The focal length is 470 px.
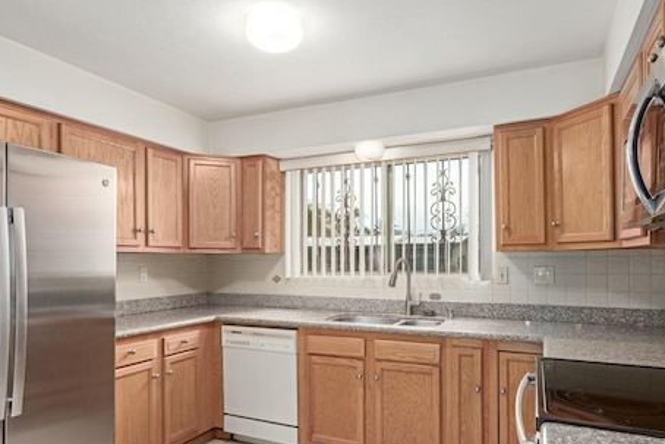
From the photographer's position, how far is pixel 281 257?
378 centimetres

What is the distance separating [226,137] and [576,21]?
2534mm

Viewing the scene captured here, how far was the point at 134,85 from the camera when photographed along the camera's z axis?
3.03m

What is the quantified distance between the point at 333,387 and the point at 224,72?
204 centimetres

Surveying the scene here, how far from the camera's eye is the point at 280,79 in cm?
296

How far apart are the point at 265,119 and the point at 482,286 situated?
2014mm

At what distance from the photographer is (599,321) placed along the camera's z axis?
2742 millimetres

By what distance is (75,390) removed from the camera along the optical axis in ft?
6.57

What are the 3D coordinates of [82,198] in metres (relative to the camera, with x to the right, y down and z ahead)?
(-1.14, -0.10, 2.10)

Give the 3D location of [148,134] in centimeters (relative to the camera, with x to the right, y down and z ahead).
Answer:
(-127, -60, 323)

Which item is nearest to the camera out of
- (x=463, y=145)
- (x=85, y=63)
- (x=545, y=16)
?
(x=545, y=16)

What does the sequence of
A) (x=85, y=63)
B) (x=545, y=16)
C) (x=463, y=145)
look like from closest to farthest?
(x=545, y=16), (x=85, y=63), (x=463, y=145)

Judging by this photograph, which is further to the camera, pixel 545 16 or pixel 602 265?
pixel 602 265

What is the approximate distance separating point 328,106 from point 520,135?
1342mm

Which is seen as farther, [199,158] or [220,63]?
[199,158]

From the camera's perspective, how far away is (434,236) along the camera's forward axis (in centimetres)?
329

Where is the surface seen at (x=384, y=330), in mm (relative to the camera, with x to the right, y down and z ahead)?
(307, 645, 2731)

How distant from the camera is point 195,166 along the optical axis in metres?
3.50

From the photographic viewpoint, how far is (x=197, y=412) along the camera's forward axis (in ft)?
10.1

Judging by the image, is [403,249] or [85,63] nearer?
[85,63]

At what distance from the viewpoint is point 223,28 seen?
7.54 feet

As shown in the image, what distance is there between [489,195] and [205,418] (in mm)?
2463

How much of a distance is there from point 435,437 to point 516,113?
6.41 feet
